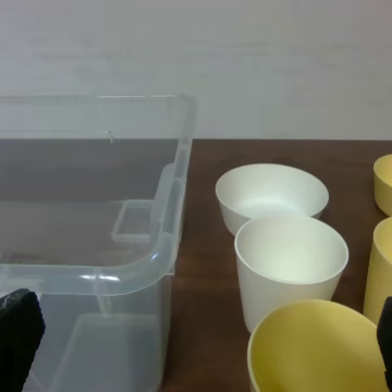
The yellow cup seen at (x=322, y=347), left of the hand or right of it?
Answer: right
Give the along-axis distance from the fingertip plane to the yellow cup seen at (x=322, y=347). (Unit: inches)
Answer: 2.9
